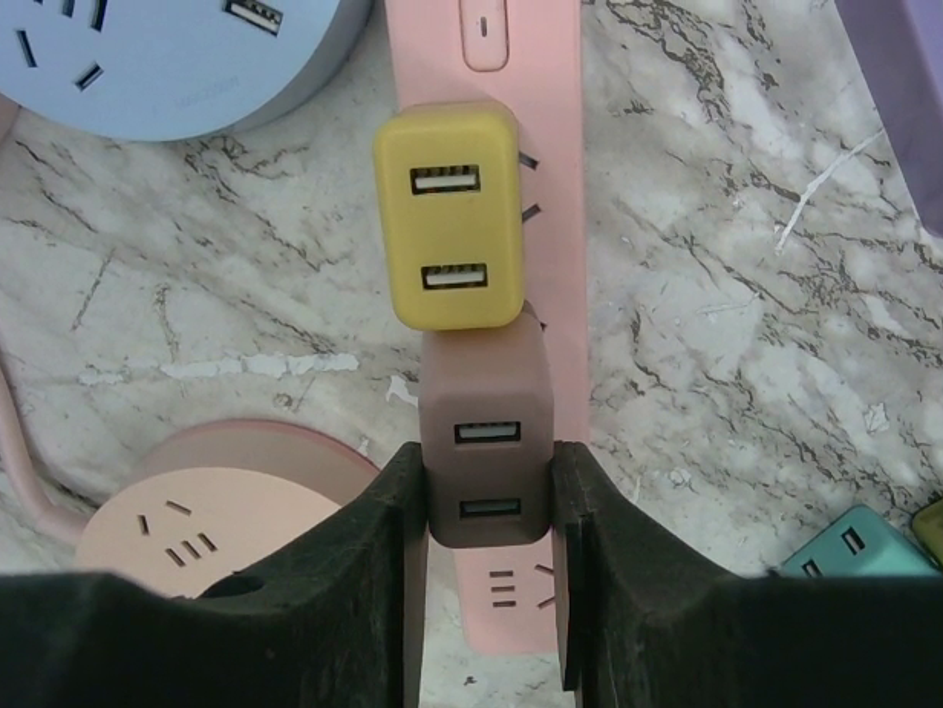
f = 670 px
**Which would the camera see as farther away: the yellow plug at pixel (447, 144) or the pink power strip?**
the pink power strip

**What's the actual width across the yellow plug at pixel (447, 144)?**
approx. 2.5cm

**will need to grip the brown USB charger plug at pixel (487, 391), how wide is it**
approx. 2.5cm

